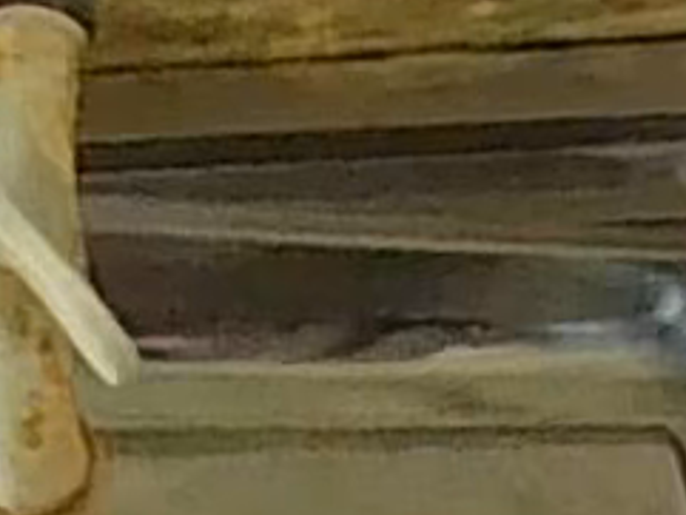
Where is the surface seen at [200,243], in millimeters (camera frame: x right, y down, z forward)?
(-50, -5, 659)

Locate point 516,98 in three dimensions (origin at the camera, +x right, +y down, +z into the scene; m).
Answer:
(0.059, -0.054, 0.639)

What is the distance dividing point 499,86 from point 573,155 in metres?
0.039

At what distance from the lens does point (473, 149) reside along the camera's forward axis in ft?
2.146

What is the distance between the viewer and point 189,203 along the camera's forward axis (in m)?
0.651

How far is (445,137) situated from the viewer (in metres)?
0.651

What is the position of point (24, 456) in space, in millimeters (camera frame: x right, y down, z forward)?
(-53, 33, 312)

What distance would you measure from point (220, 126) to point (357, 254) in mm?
74

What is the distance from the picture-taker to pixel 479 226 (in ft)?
2.191

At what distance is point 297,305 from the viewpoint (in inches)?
26.84

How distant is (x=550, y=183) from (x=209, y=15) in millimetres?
140

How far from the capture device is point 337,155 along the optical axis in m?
0.653

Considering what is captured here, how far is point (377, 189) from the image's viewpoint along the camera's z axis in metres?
0.661

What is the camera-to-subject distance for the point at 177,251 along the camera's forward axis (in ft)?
2.165

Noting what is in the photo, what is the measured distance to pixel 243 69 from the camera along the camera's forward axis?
0.625 metres
